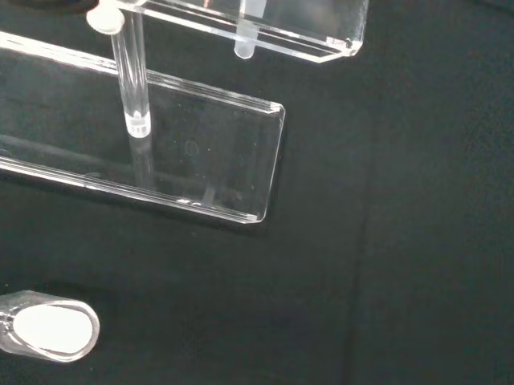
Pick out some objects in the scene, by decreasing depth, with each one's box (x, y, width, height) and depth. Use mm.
- clear acrylic rack: [0, 0, 368, 224]; 344 mm
- clear vial with white cap: [0, 290, 100, 73]; 280 mm
- clear plastic test tube: [87, 0, 64, 138]; 231 mm

